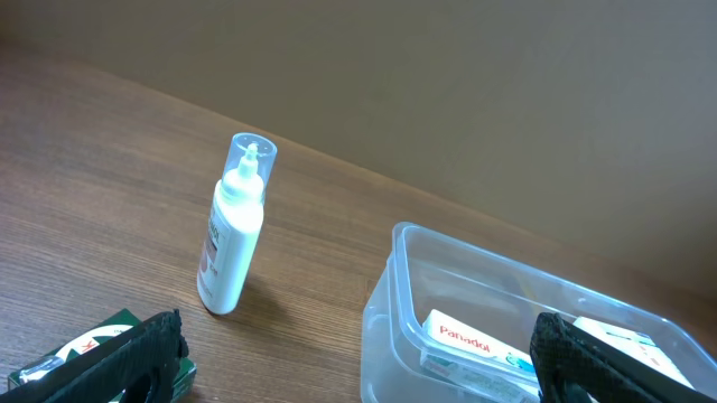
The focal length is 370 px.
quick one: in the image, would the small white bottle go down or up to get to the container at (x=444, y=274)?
down
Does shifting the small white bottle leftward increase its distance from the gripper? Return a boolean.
true
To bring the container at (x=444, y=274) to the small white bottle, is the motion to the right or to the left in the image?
left
